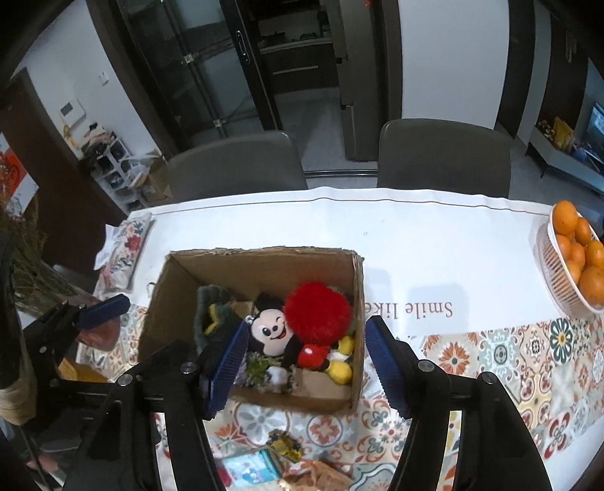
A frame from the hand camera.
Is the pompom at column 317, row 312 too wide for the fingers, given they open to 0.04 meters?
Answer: yes
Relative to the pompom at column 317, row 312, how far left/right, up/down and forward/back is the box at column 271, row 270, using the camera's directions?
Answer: 0.051 meters to the left / 0.046 meters up / 0.013 meters forward
